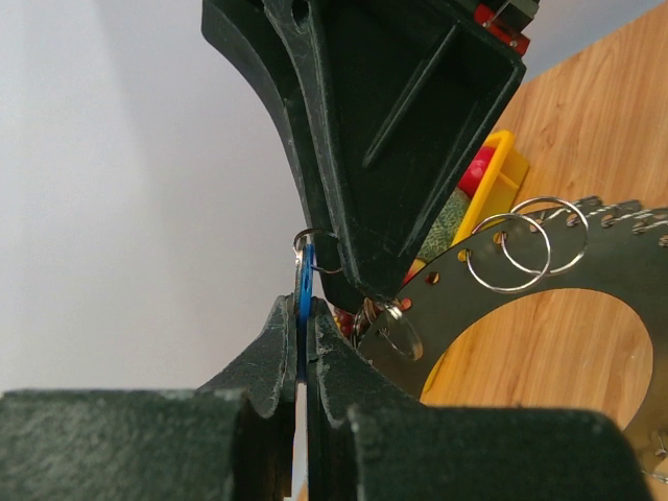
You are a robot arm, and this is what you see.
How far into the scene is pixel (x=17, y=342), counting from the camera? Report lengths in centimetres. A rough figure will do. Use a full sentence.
The z-distance from the camera to pixel (x=17, y=342) is 59 cm.
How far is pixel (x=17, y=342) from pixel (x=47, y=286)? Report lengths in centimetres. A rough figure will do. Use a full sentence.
Measured point to point, pixel (x=17, y=342) and pixel (x=47, y=286) are 8 cm apart.
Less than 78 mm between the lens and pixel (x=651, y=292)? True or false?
False
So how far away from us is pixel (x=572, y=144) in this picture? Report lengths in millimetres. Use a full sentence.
Pixel (x=572, y=144) is at a depth of 588 mm.
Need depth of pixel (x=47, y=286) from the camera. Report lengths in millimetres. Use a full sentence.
In camera coordinates, pixel (x=47, y=286) has a depth of 615 mm.
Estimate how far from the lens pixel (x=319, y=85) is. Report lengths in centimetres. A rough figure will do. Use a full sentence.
Pixel (x=319, y=85) lies at roughly 12 cm from the camera.
